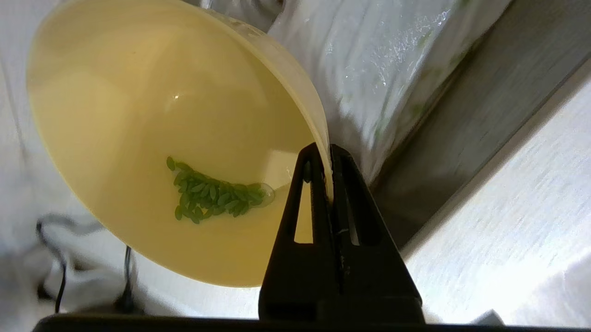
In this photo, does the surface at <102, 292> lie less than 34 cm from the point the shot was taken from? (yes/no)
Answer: No.
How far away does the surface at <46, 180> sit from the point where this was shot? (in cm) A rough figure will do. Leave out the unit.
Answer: 39
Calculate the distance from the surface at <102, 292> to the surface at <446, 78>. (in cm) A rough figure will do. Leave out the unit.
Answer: 58
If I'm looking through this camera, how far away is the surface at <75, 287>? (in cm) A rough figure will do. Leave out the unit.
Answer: 46
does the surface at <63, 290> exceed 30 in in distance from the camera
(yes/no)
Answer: No.
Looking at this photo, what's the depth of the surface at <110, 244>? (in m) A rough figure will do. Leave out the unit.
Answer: 0.41
